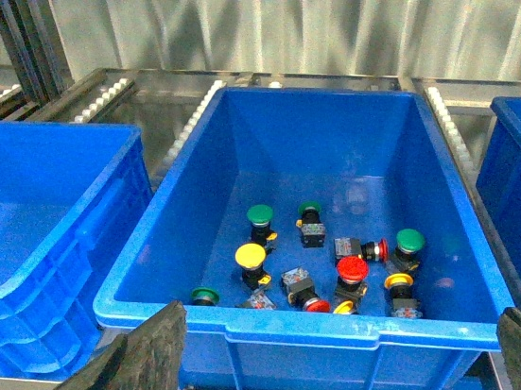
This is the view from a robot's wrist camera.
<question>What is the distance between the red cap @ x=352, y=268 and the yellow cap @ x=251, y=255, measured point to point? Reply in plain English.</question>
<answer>The Euclidean distance from the red cap @ x=352, y=268 to the yellow cap @ x=251, y=255 measures 13.9 centimeters.</answer>
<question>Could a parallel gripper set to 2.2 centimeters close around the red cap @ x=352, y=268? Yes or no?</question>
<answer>No.</answer>
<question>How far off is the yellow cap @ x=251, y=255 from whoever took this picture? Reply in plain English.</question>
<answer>From where the picture was taken, the yellow cap @ x=251, y=255 is about 52.0 centimeters away.</answer>
